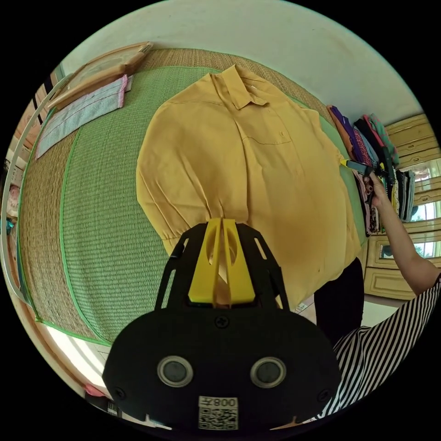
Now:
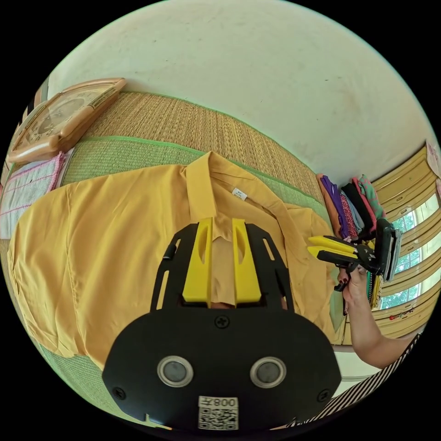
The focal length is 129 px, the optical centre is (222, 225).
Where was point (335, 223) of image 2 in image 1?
[347, 143]
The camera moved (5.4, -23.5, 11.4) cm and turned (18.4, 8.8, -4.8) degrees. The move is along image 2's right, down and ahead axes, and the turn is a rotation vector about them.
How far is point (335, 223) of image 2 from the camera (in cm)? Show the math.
Same point in image 1: (347, 143)
Lens distortion: too large to triangulate
Depth by eye ≈ 57.4 cm
